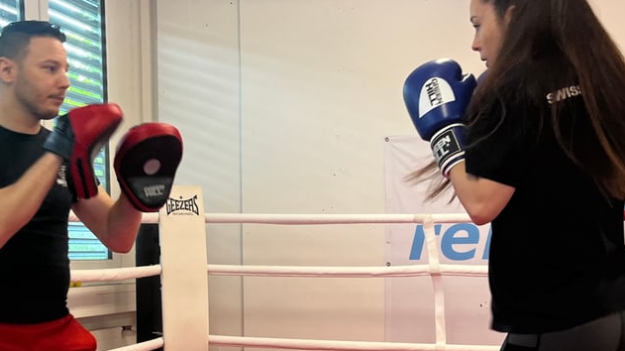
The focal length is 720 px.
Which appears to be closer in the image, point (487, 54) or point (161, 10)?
point (487, 54)

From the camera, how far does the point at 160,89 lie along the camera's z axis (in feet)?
11.6

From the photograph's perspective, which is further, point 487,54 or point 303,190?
point 303,190

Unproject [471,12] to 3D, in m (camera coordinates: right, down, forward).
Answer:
(0.27, -0.28, 1.24)

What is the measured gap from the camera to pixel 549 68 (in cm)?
110

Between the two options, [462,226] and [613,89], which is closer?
[613,89]

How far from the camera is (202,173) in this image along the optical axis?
3.44 meters

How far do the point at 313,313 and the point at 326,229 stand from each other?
38 cm

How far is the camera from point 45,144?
4.12 ft

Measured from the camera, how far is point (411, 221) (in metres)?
2.66

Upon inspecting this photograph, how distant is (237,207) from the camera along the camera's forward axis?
3.38 metres

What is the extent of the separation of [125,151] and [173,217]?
4.68 ft

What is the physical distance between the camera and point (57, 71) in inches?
55.8

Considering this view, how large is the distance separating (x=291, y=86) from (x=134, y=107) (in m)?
0.84

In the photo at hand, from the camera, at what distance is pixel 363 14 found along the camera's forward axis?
3.28 m

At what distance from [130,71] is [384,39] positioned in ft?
4.22

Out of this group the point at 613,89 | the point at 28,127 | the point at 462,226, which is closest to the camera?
the point at 613,89

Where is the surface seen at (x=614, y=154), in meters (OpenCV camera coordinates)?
(0.45, -0.03, 1.10)

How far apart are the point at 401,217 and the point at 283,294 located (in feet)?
2.77

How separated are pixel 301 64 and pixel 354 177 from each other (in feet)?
1.90

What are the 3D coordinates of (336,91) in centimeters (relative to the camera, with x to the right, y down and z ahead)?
(11, -38, 330)

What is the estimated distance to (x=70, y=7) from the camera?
3.18 m

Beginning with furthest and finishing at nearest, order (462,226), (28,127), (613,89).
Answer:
(462,226) > (28,127) > (613,89)
